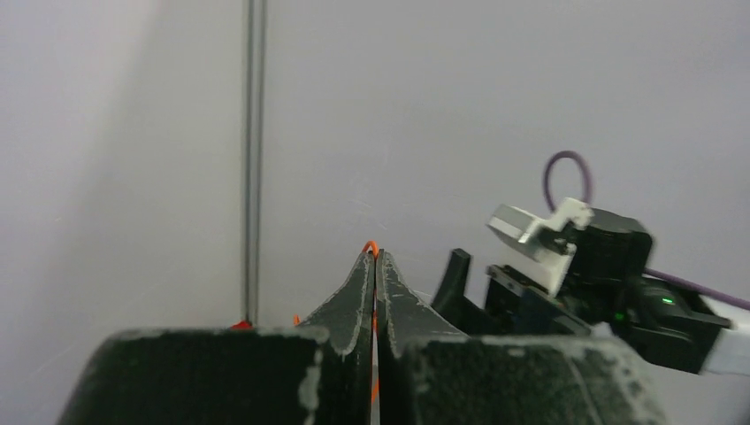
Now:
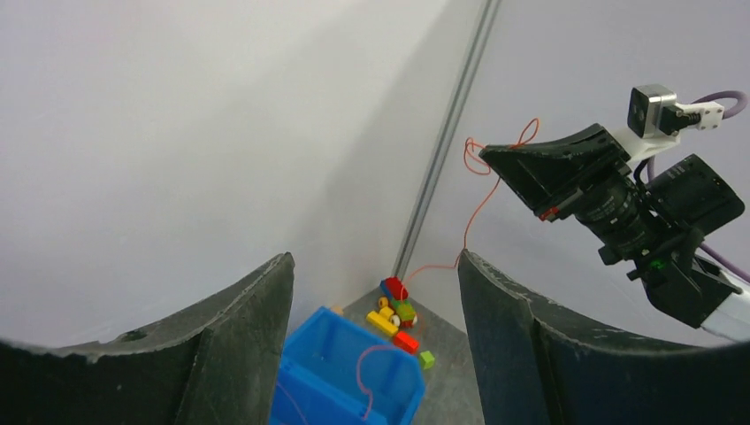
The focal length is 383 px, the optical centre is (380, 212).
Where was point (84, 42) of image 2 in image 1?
out of view
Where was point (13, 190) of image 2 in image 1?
out of view
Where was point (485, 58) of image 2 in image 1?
[271, 24]
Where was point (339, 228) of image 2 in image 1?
[117, 306]
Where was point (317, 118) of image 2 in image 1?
out of view
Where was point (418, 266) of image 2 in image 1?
[271, 293]
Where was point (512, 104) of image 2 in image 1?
[320, 77]
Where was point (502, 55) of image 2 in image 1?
[291, 16]
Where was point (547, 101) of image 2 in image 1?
[359, 66]
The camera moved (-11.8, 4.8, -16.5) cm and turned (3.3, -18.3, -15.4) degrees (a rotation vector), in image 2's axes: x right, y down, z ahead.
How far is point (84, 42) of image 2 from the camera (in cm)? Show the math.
Same point in image 1: out of view, so can't triangulate
Estimated depth ≈ 30.4 cm
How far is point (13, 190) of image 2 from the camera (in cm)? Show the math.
Same point in image 1: out of view, so can't triangulate
Estimated depth ≈ 30.9 cm
